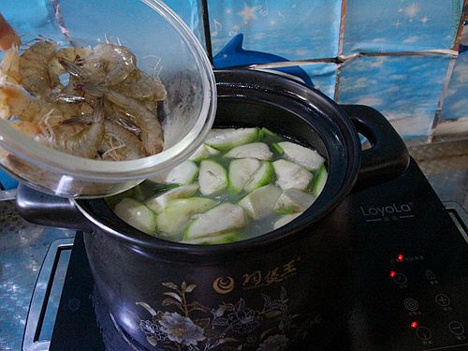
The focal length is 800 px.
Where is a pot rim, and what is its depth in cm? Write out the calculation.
Location: (272, 235)
Edges: (138, 246), (345, 114)
Span in the image = √((345 - 138)² + (246 - 114)²) = 246 px
Real span ≈ 20.5 cm
Distance = focal length × real span / span in the image = 800 × 20.5 / 246 = 66.7 cm
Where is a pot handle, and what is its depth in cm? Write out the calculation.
Location: (381, 148)
Edges: (364, 106), (388, 180)
Span in the image = √((388 - 364)² + (180 - 106)²) = 78 px
Real span ≈ 7.1 cm
Distance = focal length × real span / span in the image = 800 × 7.1 / 78 = 72.8 cm
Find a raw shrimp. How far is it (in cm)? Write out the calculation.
Location: (104, 65)
Edges: (68, 70), (136, 60)
Span in the image = √((136 - 68)² + (70 - 60)²) = 69 px
Real span ≈ 6.2 cm
Distance = focal length × real span / span in the image = 800 × 6.2 / 69 = 71.9 cm
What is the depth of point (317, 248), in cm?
68.6
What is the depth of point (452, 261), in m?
0.854
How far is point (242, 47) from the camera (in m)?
1.062
